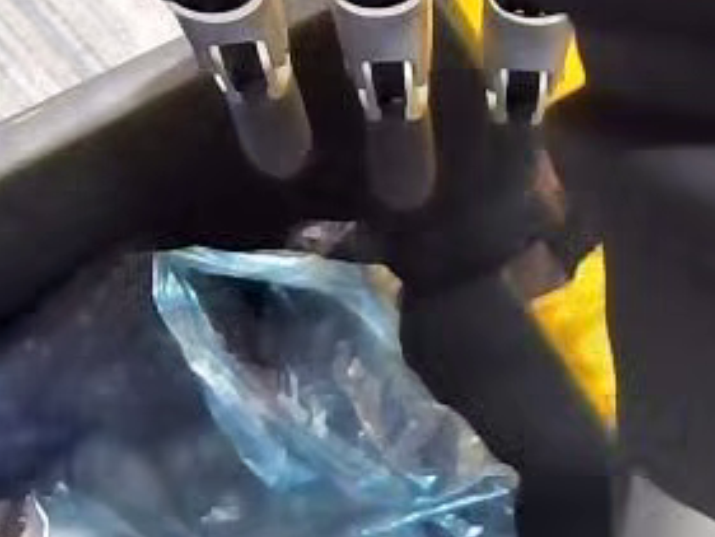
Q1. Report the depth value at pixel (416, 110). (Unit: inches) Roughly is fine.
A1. Estimated at 8 inches.

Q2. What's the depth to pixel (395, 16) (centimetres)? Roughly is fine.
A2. Maybe 16 centimetres.

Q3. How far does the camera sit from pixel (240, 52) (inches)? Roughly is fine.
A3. Roughly 6 inches.

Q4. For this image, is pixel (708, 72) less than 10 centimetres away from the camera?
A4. Yes.

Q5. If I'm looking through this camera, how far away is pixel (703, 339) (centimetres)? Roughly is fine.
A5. 7 centimetres.

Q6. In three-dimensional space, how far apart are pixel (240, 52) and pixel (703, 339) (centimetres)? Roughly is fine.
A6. ~12 centimetres

